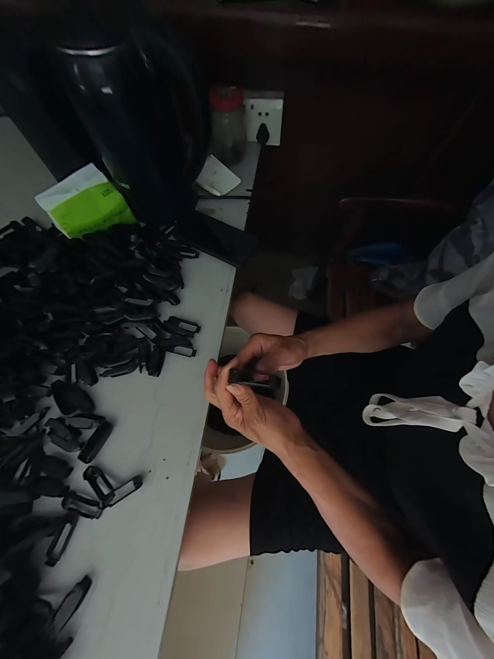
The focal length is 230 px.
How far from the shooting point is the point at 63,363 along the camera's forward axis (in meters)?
0.360

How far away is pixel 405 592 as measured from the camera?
0.224 m

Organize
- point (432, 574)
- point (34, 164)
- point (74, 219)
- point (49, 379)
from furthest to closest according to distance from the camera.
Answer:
point (34, 164), point (74, 219), point (49, 379), point (432, 574)

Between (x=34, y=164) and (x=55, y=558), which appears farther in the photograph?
(x=34, y=164)

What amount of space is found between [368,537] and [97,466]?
14.07 inches

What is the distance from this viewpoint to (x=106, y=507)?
29.8 centimetres

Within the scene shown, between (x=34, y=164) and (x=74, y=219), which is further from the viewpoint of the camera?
(x=34, y=164)

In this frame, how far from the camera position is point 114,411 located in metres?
0.343

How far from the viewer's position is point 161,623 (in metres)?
0.270

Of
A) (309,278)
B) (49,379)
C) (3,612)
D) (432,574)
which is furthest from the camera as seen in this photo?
(309,278)

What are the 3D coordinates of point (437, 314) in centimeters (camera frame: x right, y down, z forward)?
(24.4, -1.9, 29.0)

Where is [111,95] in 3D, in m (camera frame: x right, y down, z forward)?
(-0.183, -0.316, 0.306)

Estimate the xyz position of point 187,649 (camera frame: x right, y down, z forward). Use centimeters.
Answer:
(-16.6, 89.6, 63.5)

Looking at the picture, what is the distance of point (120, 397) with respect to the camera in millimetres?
351

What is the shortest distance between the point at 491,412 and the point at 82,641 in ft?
1.629

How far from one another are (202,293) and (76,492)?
1.114ft

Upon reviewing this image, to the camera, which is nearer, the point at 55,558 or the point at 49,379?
the point at 55,558

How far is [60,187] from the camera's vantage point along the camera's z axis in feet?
1.319

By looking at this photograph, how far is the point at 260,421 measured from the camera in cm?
25.8

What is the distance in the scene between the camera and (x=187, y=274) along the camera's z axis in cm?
42.6

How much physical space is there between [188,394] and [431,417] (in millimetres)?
303

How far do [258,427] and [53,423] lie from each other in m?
0.303

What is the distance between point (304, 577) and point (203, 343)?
86.3cm
